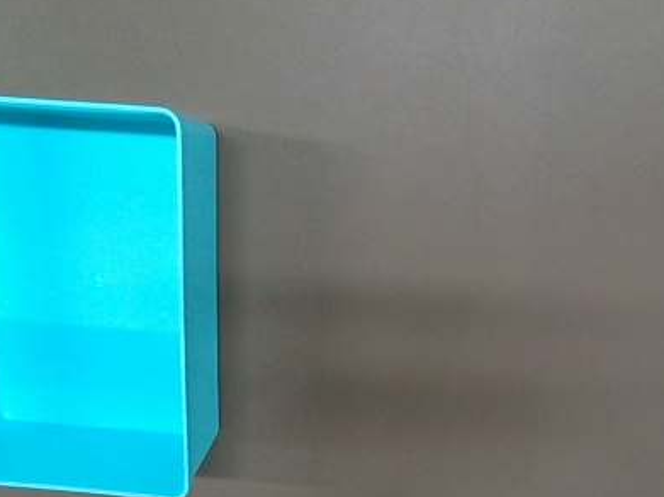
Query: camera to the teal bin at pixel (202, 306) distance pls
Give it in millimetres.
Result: 577 millimetres
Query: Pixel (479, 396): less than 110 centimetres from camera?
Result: yep
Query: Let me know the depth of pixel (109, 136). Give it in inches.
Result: 24.0 inches
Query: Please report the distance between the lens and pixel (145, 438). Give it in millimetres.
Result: 645 millimetres
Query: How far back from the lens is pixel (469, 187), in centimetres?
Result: 56.0 centimetres
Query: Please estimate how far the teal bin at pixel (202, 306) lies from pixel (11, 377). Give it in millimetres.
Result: 232 millimetres
